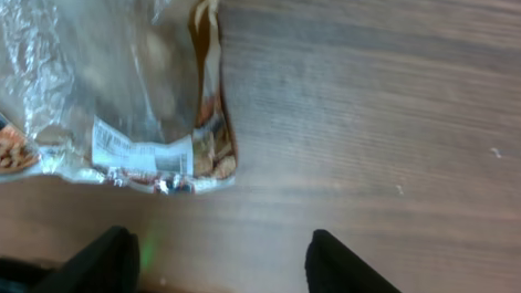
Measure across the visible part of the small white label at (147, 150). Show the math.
Actual span ≈ 4.6 cm
Endpoints: (93, 140), (193, 159)
Span in the image = √((193 − 93)² + (159 − 140)²) = 102 px
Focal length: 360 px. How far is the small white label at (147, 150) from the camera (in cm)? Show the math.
Depth = focal length × actual span ÷ span in the image = 360 × 4.6 ÷ 102 = 16.2 cm
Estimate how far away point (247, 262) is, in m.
0.275
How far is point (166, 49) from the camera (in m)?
0.134
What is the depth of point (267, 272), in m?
0.279
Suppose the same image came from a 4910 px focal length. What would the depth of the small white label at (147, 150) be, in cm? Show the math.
Depth = focal length × actual span ÷ span in the image = 4910 × 4.6 ÷ 102 = 221.4 cm
